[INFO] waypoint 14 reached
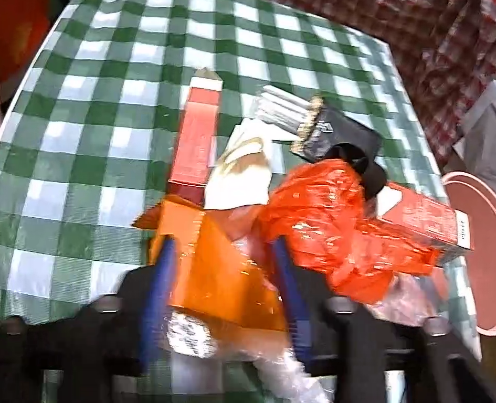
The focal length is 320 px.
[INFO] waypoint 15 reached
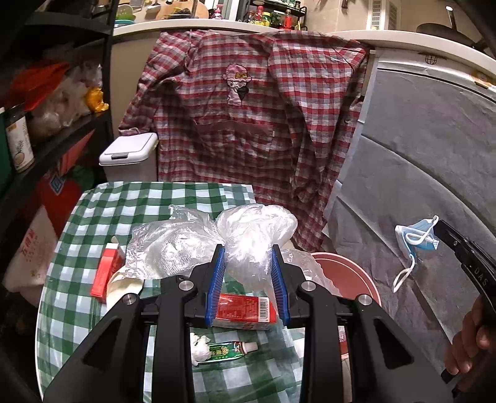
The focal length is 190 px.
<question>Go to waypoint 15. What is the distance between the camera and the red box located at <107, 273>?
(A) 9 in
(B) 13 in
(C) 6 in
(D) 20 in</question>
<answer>A</answer>
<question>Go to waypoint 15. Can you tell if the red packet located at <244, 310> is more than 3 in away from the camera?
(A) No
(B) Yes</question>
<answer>B</answer>
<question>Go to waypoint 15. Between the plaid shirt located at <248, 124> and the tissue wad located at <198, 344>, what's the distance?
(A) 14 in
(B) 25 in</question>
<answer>B</answer>
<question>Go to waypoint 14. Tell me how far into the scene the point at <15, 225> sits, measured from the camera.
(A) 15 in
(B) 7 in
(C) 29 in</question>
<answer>B</answer>
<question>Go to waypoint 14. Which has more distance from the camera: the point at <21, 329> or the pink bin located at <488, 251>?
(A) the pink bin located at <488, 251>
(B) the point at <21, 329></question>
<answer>A</answer>
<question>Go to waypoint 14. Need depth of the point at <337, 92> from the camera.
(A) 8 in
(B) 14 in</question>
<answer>B</answer>
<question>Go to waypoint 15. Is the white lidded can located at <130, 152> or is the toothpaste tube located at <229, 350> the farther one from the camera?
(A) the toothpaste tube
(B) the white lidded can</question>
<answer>B</answer>
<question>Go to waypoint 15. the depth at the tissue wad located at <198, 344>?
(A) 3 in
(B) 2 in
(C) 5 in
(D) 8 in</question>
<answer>D</answer>
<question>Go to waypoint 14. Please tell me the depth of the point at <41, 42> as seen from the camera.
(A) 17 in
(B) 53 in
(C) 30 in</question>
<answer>A</answer>
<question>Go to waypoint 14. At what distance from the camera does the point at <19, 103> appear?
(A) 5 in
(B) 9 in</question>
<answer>B</answer>
